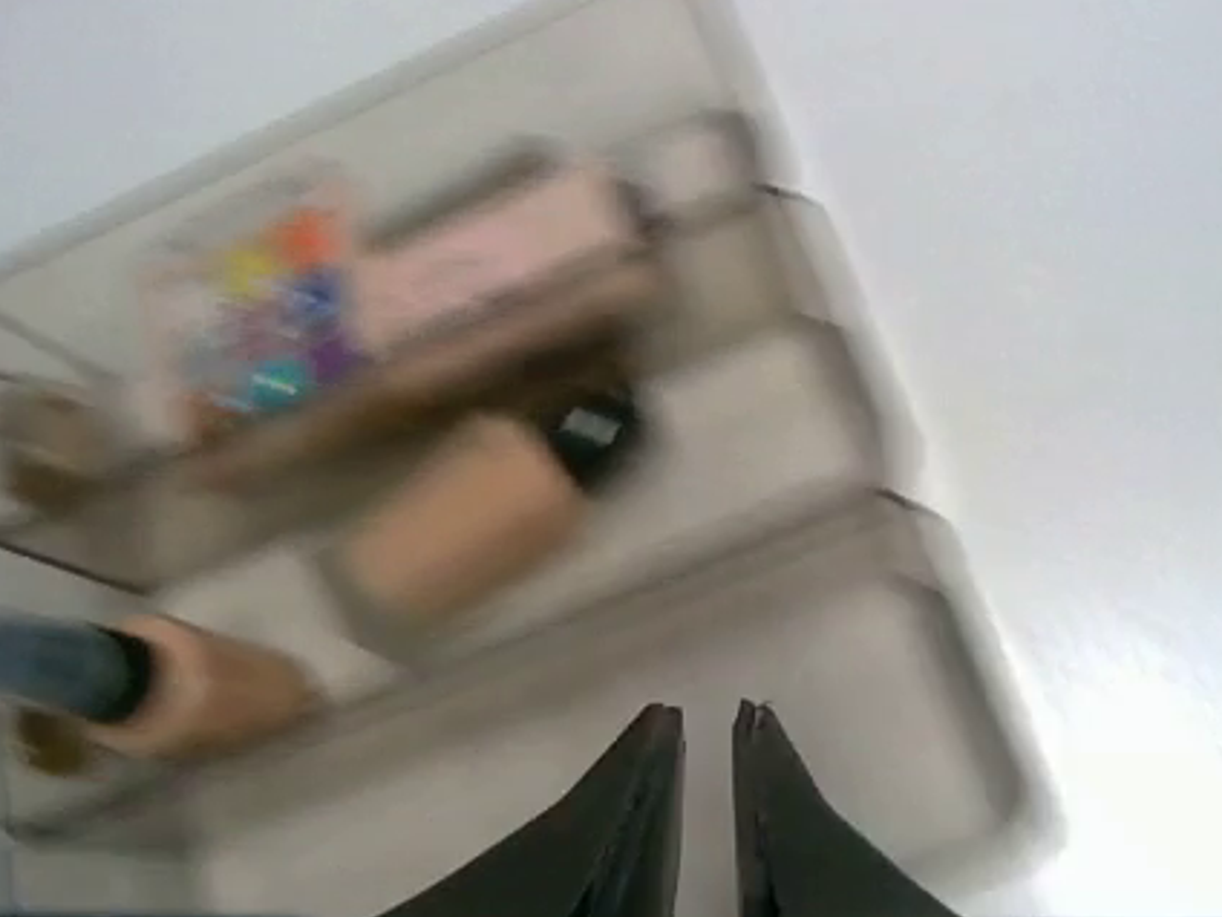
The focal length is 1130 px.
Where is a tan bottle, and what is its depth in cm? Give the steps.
Location: (157, 690)
Opposite edges: (136, 618), (136, 756)
Apparent size = 756 - 618 = 138 px
Actual size ≈ 3.3 cm
Depth = focal length * actual size / apparent size = 1130 * 3.3 / 138 = 27.0 cm
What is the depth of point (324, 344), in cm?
29.6
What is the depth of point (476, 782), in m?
0.30
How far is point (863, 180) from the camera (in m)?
0.33
